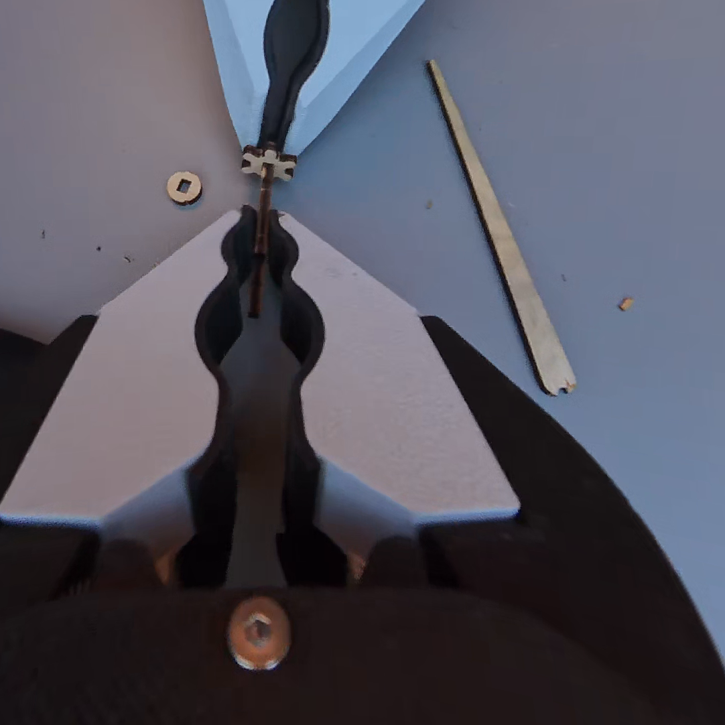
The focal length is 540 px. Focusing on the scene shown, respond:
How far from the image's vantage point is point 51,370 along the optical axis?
0.079m

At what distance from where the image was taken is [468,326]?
0.157 m

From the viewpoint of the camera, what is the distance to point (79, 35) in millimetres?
145

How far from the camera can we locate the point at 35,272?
0.451ft

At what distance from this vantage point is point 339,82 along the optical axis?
126mm

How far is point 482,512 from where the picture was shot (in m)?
0.073

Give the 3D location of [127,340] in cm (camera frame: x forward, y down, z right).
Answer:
(8.5, -0.4, -3.9)

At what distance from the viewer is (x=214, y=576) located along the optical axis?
0.140 m

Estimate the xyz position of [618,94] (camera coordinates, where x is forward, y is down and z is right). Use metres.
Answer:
(0.171, -0.086, 0.078)

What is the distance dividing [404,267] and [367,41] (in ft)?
0.202

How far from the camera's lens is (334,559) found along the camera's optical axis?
0.145 m

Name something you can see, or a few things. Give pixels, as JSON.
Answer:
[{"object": "wooden rod", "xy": [260, 251]}]
